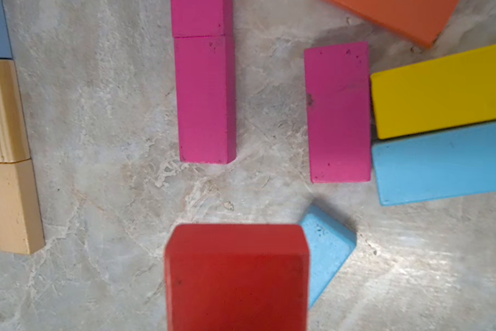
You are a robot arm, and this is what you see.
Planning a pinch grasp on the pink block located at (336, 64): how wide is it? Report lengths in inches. About 1.2 in.
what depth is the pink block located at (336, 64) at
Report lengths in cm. The pink block located at (336, 64) sits about 17.4 cm away.
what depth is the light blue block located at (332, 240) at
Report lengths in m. Looks like 0.191 m.
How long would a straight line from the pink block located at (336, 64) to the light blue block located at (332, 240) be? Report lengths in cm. 8.1 cm or so.
